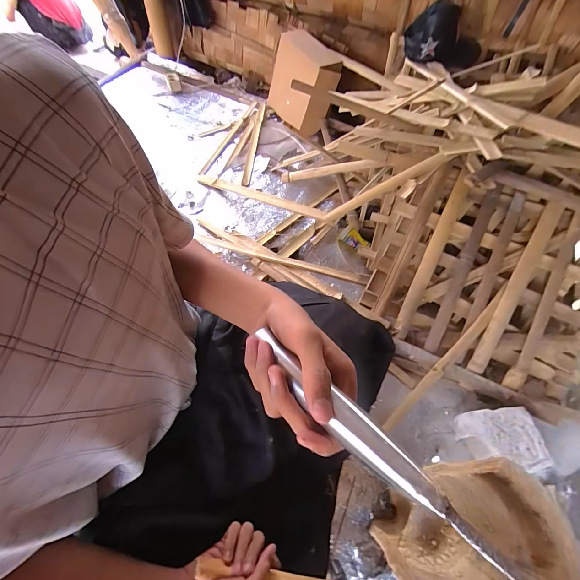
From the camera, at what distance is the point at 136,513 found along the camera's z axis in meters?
0.422

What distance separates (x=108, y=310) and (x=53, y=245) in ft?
0.193

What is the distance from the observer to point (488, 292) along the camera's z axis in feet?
2.407

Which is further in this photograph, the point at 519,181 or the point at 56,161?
the point at 519,181

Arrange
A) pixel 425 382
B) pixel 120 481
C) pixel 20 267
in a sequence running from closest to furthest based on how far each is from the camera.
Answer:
pixel 20 267 → pixel 120 481 → pixel 425 382

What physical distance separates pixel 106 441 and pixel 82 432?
0.043m

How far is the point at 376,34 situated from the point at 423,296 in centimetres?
110.5

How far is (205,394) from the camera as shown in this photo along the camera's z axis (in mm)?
543

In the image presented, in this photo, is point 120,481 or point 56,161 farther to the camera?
point 120,481

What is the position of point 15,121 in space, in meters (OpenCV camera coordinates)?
(-0.147, -0.091, 0.148)

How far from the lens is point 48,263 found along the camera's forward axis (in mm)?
168

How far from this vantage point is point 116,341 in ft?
0.751

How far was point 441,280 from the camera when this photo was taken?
2.532 ft

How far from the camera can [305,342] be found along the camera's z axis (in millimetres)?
246

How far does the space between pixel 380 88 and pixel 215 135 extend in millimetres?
600

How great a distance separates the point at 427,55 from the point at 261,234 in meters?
0.718

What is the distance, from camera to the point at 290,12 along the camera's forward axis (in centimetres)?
107.9

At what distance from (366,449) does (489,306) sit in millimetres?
659

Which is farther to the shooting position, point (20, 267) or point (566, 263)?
point (566, 263)

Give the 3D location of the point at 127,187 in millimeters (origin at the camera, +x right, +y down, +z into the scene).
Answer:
(-123, -78, 214)

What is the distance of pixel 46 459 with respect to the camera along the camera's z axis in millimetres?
205

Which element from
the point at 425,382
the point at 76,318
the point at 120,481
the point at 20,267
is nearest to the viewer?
the point at 20,267

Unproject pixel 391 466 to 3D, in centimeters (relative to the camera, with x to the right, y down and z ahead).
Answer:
(6.5, 11.4, 20.2)
